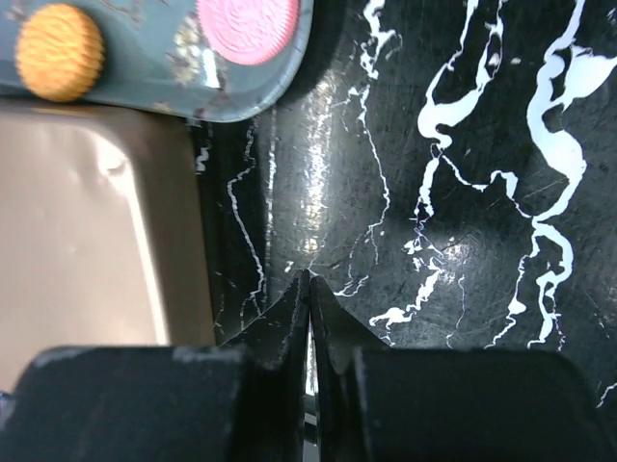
depth to the spot at 206,90 ... 7.2 inches
the closed tan tin @ 87,221 distance to camera ... 6.5 inches
more remote of the spot at 289,315 and the spot at 93,331 ... the spot at 93,331
3D dist the closed tan tin @ 87,221 to the spot at 289,315 ... 4.5 inches
the blossom-patterned tray @ 145,82 distance from lens ... 7.6 inches
camera range to the spot at 152,152 ... 6.6 inches
distance from camera to the spot at 186,53 ... 7.1 inches
distance from camera to the spot at 43,20 ... 7.3 inches
